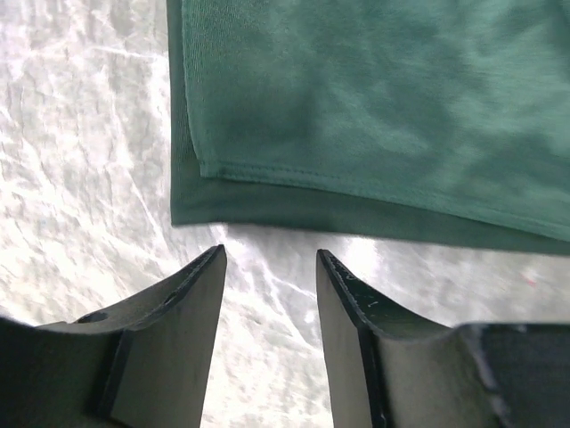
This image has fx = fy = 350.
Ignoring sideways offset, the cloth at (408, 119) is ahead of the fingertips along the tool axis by 4.7 cm.
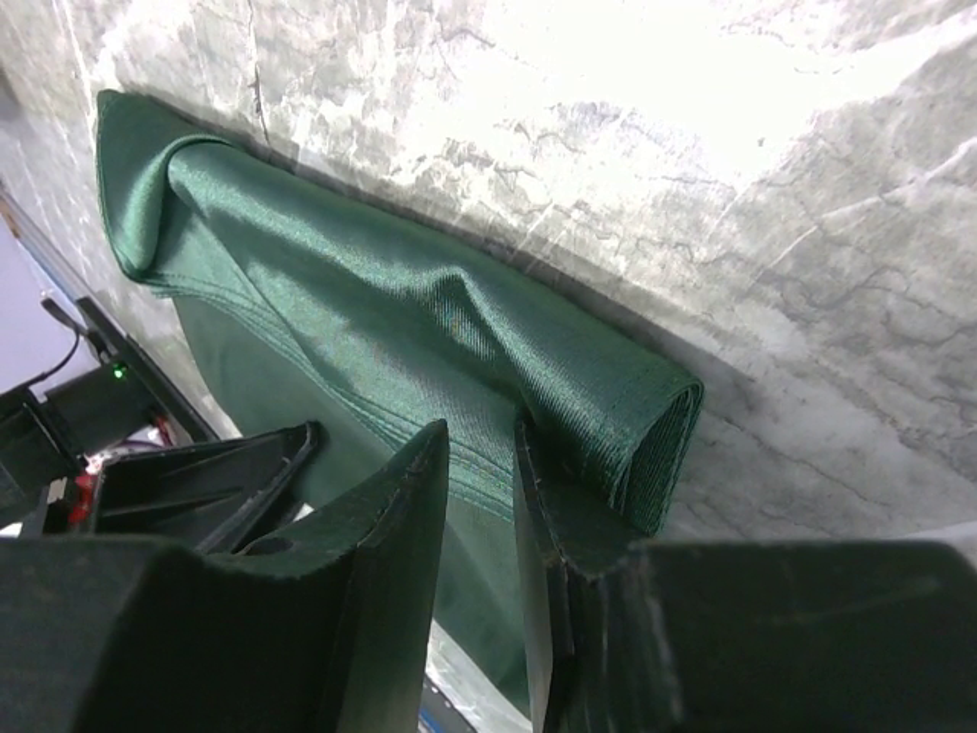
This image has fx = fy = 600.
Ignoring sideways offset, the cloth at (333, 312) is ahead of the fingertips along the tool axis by 3.7 cm.
